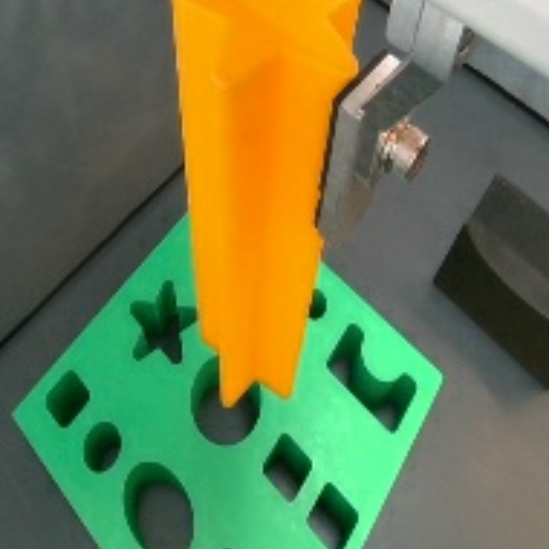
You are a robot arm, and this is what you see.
State how much farther from the camera pixel (163, 93) is than the green block @ (160, 483). -> 9.5 cm
Which one is closer to the lens, pixel (316, 200) or pixel (345, 368), in this image? -> pixel (316, 200)
Quick one: depth of pixel (114, 105)? -> 42.0 cm
Could you estimate how far pixel (79, 394) is from the camera? -> 36.3 cm
Depth reading at pixel (59, 226)? -> 40.3 cm
At what distance from the camera does pixel (466, 143) appear? -> 52.8 cm
If you stretched a string from the green block @ (160, 483) straight to pixel (59, 226), how long would it be? -> 19.6 cm
